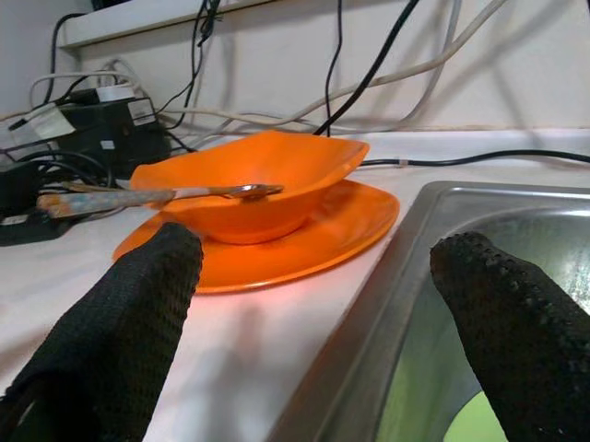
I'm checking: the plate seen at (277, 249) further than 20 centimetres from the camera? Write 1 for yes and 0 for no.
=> 1
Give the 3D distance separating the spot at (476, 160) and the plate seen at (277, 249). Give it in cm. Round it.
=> around 25 centimetres
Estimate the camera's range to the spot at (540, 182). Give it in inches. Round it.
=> around 13 inches
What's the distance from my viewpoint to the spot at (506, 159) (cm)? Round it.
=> around 39 centimetres
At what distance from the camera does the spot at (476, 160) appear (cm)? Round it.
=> around 40 centimetres
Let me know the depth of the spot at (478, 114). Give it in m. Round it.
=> around 0.40 metres
